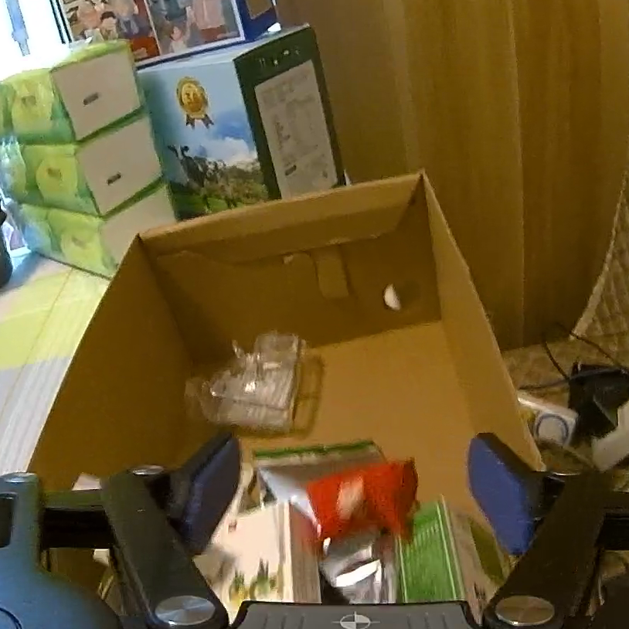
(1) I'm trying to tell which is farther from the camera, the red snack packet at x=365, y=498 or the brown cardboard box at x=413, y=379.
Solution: Of the red snack packet at x=365, y=498 and the brown cardboard box at x=413, y=379, the more remote from the camera is the brown cardboard box.
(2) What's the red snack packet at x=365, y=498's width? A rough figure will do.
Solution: The width across the red snack packet at x=365, y=498 works out to 3 cm.
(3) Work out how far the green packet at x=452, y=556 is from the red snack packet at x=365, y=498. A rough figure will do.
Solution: Going straight from the green packet at x=452, y=556 to the red snack packet at x=365, y=498 covers 5 cm.
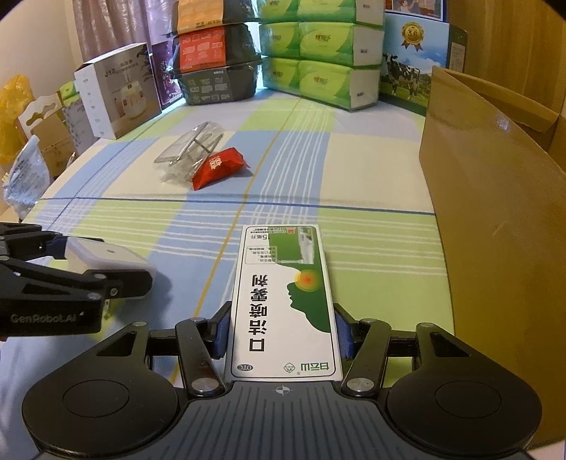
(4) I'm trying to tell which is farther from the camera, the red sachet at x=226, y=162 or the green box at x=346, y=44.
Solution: Of the red sachet at x=226, y=162 and the green box at x=346, y=44, the more remote from the camera is the green box.
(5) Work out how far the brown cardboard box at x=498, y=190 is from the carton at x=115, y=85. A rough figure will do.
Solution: Going straight from the brown cardboard box at x=498, y=190 to the carton at x=115, y=85 covers 59 cm.
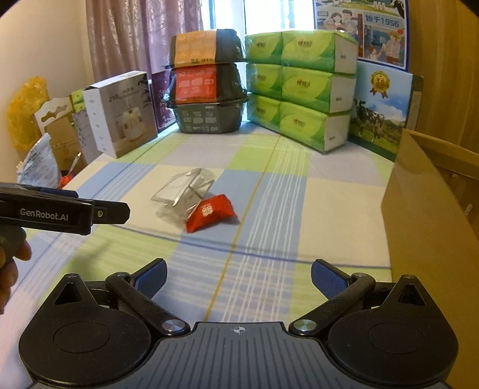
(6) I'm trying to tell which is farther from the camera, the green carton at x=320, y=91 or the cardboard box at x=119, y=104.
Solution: Of the green carton at x=320, y=91 and the cardboard box at x=119, y=104, the more remote from the camera is the cardboard box.
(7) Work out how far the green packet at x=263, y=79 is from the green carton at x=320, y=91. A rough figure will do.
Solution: Going straight from the green packet at x=263, y=79 to the green carton at x=320, y=91 covers 17 cm.
